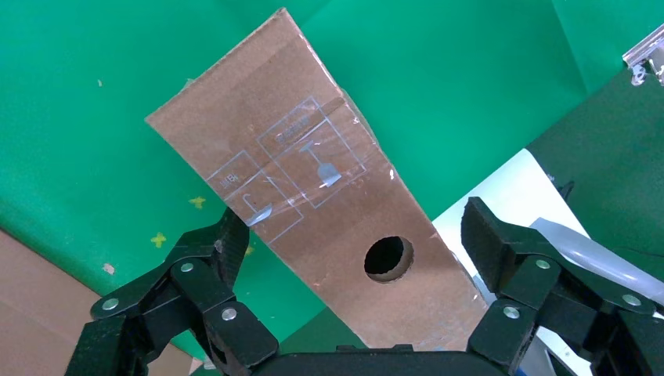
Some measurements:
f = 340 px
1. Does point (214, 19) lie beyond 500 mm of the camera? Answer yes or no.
no
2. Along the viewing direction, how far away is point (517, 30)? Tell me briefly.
Roughly 366 mm.
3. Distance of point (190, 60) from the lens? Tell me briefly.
It's about 303 mm away.
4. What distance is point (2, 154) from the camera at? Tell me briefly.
Around 295 mm.
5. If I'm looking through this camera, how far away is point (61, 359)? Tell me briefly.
Point (61, 359) sits about 303 mm away.
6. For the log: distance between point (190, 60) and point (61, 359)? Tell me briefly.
Somewhere around 292 mm.
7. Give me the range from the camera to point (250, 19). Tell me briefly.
304 mm.
